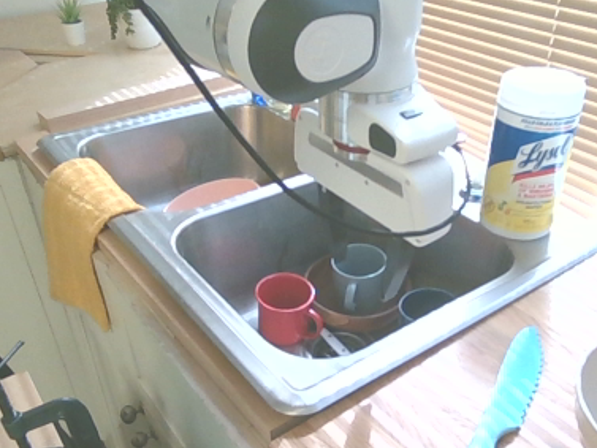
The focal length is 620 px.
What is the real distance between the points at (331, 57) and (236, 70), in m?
0.070
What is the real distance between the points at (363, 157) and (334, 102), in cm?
6.4
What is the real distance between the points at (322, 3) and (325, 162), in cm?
21.3
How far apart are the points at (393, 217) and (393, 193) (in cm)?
2.3
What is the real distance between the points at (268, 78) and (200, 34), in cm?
7.8
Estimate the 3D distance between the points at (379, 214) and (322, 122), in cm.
9.8
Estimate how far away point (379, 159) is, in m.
0.525
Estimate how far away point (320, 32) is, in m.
0.420
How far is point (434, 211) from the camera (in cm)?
52.4
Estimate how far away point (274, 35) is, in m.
0.412
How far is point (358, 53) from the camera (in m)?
0.446
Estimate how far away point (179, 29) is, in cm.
48.4
